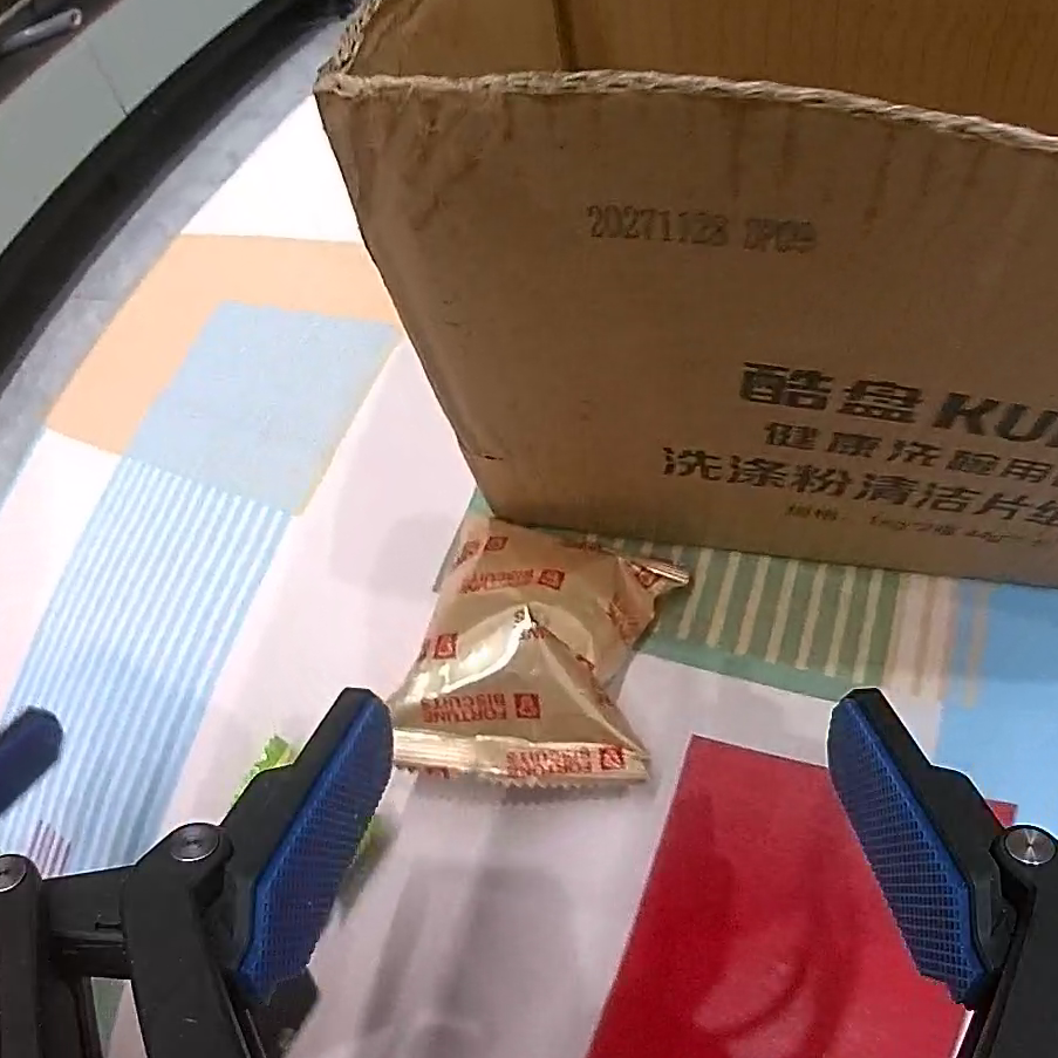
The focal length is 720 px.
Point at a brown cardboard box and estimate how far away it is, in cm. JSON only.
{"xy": [778, 207], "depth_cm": 9.2}
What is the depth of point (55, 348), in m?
0.901
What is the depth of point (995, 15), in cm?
16.4
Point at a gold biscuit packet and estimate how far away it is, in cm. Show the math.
Position in the image: (538, 620)
Opposite edges: (508, 780), (559, 538)
Size in the image = √((559 - 508)² + (780 - 538)²) = 247 px
Real size ≈ 6.3 cm
Depth = focal length × real size / size in the image = 720 × 6.3 / 247 = 18.4 cm
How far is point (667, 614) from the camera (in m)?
0.204
